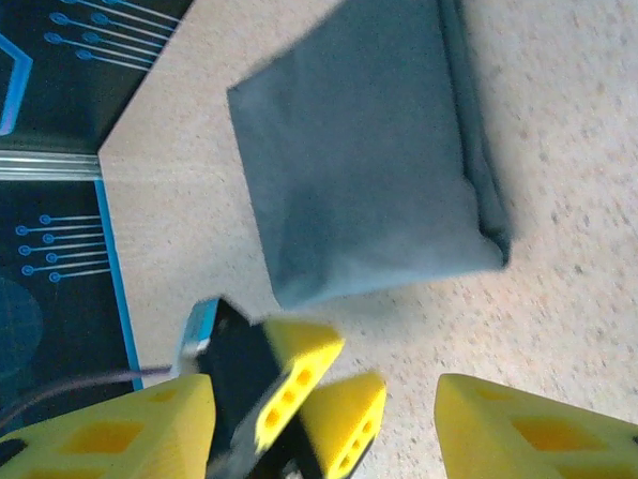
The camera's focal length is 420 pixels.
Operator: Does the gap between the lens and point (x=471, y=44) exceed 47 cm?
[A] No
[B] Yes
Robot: A
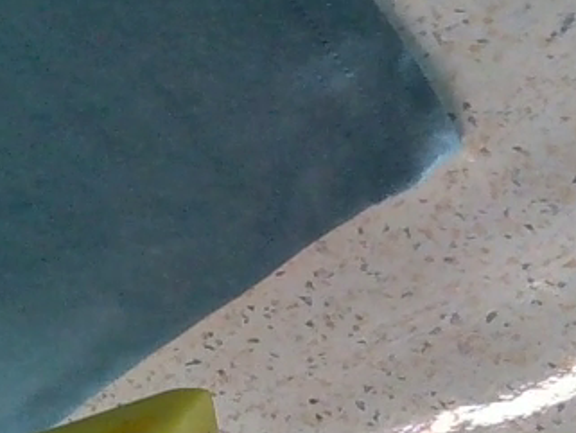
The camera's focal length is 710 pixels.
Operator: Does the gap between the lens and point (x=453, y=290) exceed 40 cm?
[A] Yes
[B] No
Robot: B
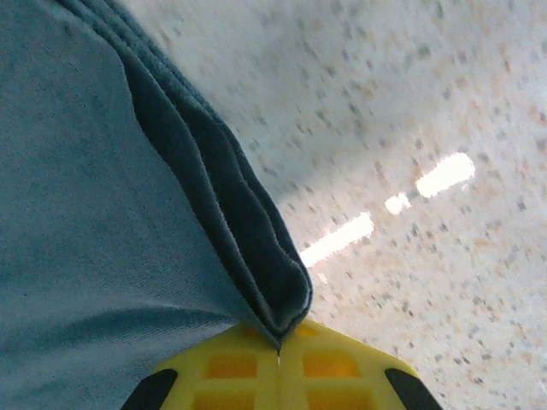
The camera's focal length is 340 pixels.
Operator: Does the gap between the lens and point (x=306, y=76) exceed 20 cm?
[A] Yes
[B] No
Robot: B
